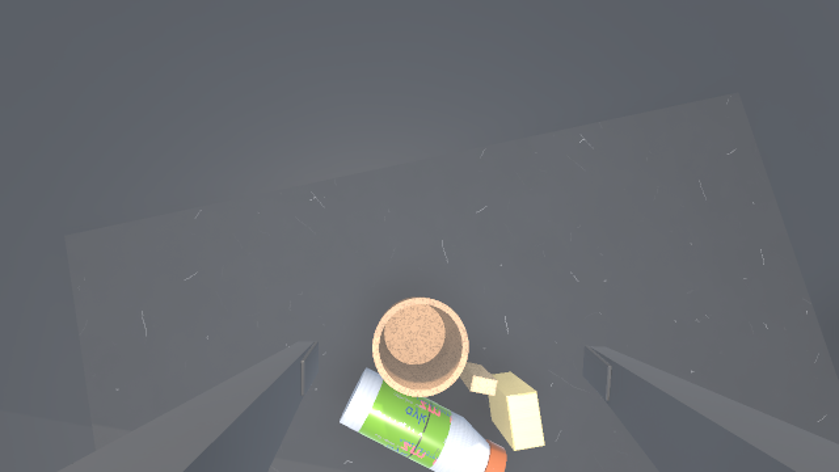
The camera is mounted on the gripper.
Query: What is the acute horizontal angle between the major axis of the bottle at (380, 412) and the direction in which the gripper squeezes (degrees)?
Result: 26 degrees
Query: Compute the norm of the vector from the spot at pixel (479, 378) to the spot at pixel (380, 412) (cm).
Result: 7.3 cm
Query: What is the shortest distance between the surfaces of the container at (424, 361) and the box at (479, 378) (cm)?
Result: 1.4 cm
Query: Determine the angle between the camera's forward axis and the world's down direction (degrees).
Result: 8 degrees
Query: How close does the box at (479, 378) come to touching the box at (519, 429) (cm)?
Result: 0.5 cm
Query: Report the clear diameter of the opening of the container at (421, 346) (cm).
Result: 5.4 cm
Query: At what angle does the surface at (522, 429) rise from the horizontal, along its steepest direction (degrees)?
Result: 0 degrees
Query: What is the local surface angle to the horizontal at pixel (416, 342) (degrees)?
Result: 0 degrees
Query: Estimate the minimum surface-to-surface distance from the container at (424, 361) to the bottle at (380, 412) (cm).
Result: 0.9 cm
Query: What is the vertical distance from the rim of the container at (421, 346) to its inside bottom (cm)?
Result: 6.4 cm
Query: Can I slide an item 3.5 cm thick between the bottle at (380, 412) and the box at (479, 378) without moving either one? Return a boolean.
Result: False
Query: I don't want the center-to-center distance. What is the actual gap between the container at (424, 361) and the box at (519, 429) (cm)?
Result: 3.8 cm
